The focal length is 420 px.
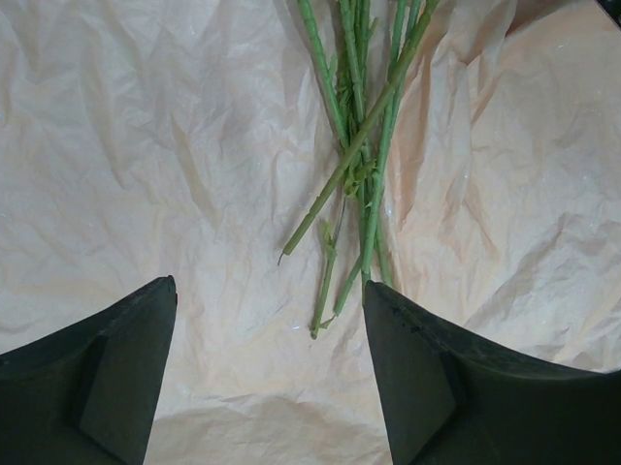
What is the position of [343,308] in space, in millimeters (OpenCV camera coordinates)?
(23, 55, 305)

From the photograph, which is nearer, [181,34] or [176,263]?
[181,34]

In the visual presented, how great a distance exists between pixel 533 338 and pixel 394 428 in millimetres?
285

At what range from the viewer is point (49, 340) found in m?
0.083

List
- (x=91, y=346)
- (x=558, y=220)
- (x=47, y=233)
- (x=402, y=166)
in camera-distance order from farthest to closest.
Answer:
(x=558, y=220) > (x=402, y=166) > (x=47, y=233) > (x=91, y=346)

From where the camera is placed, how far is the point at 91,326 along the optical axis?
9.2 cm

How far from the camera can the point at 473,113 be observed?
28.1cm

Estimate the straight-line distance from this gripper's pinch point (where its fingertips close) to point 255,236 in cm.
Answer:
12.3

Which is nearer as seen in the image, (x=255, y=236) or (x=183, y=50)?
(x=183, y=50)

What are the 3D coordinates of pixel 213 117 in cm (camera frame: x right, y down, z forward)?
(-5.6, -6.7, 23.9)

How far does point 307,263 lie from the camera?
0.286m

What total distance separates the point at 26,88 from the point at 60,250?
91 millimetres

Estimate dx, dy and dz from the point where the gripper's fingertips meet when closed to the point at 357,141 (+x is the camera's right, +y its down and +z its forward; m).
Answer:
(0.043, -0.071, 0.099)

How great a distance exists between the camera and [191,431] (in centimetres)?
29.5

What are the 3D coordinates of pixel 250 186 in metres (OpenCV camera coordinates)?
(-0.037, -0.028, 0.258)

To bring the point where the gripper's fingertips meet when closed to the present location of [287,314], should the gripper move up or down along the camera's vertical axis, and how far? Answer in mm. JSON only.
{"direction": "down", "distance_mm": 39}

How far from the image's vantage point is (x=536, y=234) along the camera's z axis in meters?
0.336

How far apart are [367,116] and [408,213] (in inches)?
3.18

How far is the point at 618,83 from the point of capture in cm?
29.6

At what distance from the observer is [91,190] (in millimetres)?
229

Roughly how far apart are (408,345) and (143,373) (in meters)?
0.070

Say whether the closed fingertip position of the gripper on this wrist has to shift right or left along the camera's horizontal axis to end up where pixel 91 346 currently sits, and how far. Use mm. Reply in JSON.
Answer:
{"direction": "left", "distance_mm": 28}

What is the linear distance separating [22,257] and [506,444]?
0.257 metres

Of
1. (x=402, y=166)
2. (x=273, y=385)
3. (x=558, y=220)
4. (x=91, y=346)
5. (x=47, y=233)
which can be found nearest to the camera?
(x=91, y=346)

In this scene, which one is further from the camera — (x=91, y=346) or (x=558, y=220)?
(x=558, y=220)

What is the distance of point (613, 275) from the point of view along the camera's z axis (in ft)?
1.133

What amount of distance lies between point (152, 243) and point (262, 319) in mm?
92
